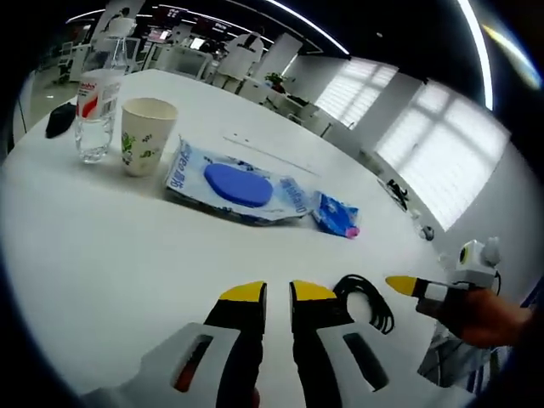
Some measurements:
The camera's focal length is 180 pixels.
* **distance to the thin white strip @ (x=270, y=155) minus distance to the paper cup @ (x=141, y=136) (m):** 0.289
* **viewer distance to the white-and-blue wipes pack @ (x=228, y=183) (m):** 0.237
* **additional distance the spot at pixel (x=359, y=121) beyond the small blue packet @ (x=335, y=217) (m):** 2.614
